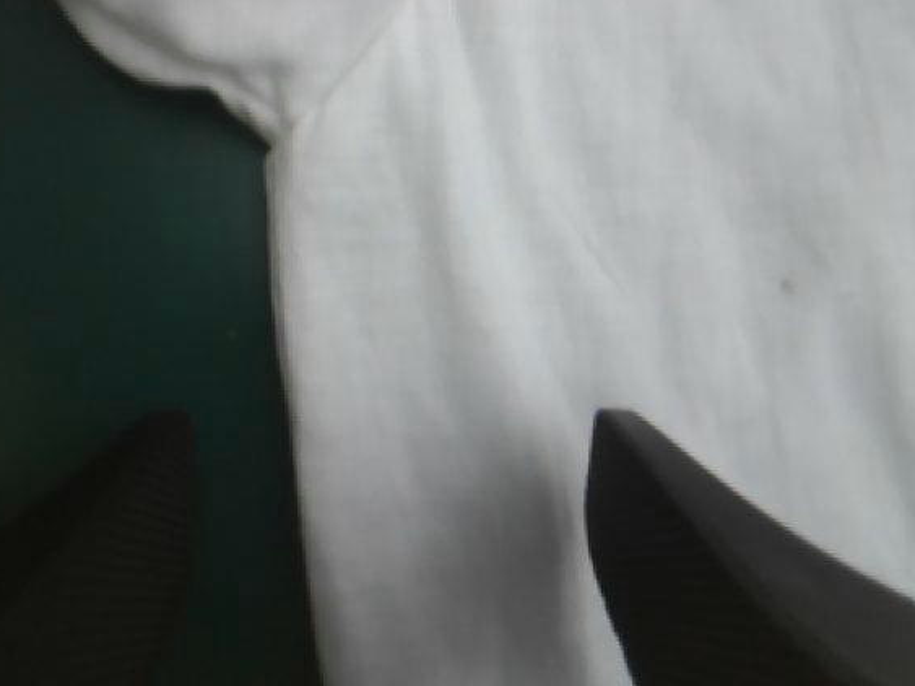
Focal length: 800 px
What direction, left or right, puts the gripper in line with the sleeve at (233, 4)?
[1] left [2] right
[1] left
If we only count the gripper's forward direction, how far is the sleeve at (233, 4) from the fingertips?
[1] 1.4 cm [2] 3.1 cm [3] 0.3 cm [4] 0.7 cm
[2] 3.1 cm
